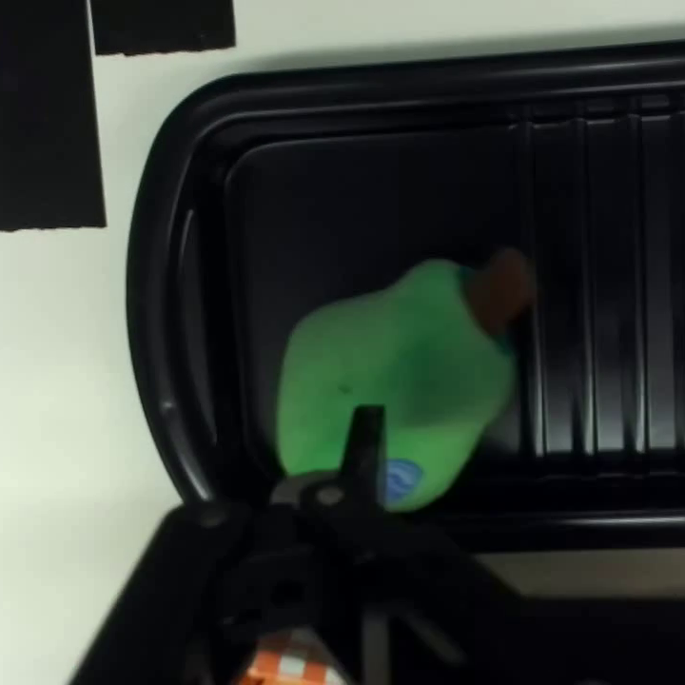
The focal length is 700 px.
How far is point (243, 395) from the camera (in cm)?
25.3
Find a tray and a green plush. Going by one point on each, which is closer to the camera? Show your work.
Tray: pixel (396, 196), depth ≈ 23.8 cm
Green plush: pixel (396, 370), depth ≈ 20.3 cm
Depths: 20.3 < 23.8
Answer: green plush
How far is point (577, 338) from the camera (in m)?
0.240
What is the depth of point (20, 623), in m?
0.276
